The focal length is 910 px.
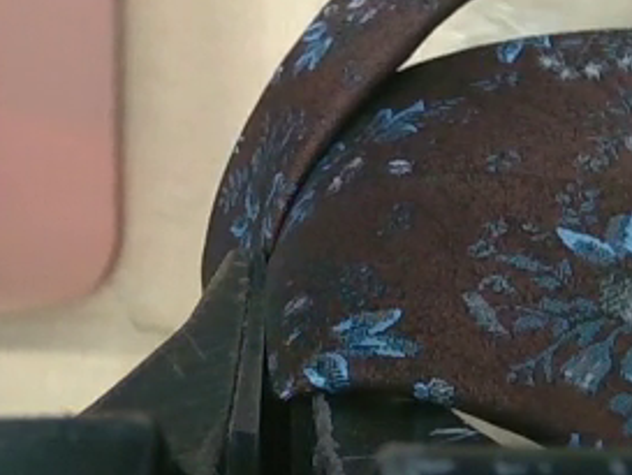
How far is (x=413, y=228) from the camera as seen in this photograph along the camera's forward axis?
0.375ft

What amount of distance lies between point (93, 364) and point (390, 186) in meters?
0.22

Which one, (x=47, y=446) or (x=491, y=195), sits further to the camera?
(x=491, y=195)

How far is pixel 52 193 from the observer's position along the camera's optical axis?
0.27 m

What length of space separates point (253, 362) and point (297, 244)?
2.3cm

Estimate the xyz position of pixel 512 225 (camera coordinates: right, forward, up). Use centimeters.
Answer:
(2.4, 11.3, 0.2)

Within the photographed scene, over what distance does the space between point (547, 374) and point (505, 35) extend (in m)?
0.17

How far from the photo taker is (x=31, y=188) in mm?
264

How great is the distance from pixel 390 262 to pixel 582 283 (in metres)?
0.02

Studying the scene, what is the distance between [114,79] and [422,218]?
8.65 inches

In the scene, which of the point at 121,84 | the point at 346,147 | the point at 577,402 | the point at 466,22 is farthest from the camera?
the point at 121,84

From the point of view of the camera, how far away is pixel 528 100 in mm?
126

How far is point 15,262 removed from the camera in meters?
0.26

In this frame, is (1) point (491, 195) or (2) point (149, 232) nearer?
(1) point (491, 195)

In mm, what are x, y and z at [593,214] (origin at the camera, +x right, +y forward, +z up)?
(34, 113, 3)

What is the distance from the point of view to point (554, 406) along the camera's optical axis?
10.1 cm

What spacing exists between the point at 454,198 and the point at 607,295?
0.02 m

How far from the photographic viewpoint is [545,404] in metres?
0.10

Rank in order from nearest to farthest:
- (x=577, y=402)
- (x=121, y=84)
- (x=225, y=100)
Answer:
(x=577, y=402), (x=225, y=100), (x=121, y=84)

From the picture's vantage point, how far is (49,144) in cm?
27.3

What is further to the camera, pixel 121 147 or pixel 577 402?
pixel 121 147

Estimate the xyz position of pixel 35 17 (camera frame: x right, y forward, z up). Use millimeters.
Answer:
(-85, 269, 67)

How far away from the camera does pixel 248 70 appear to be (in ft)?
0.96
